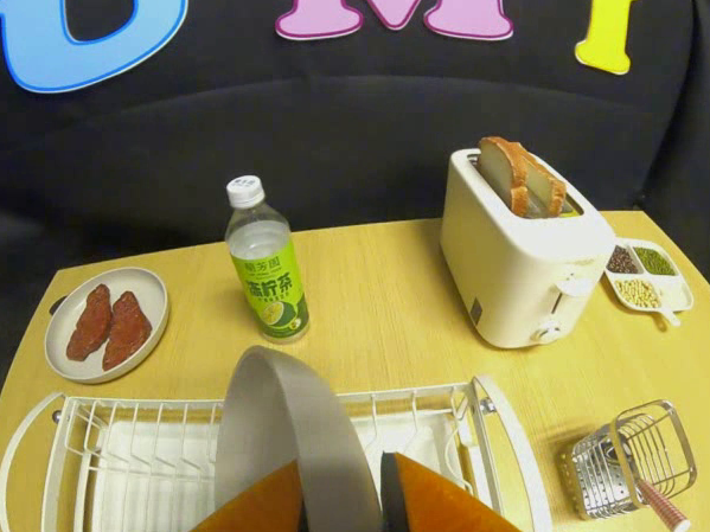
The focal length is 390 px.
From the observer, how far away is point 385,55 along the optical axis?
0.46 meters

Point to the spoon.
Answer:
(657, 500)

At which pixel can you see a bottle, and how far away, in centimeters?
[267,262], 33.5 centimeters

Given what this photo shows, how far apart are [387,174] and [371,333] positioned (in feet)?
1.00

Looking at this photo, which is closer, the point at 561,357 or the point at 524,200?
the point at 524,200

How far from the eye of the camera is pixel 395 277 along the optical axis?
1.665 feet

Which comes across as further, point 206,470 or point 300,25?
point 300,25

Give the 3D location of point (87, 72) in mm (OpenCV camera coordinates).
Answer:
(-352, -312, 360)

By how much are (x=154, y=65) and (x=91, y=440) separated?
20.51 inches

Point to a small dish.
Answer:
[108, 324]

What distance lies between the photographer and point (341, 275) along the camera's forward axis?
0.51m

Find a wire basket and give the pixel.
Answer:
[631, 456]

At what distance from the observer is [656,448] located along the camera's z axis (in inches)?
11.03

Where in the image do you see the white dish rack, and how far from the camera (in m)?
[110,465], 0.284 m

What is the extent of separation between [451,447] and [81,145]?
0.64m

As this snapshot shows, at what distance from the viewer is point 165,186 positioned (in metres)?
0.52

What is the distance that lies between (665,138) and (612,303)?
2.116 feet

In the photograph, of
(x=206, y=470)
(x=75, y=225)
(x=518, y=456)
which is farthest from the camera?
(x=75, y=225)

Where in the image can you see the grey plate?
[289,423]

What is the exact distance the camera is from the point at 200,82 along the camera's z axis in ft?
1.41

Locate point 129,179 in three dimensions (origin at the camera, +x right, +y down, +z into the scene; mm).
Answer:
(-331, -157, 497)

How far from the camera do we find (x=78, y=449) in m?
0.29

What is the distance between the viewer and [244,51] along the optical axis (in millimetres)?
415
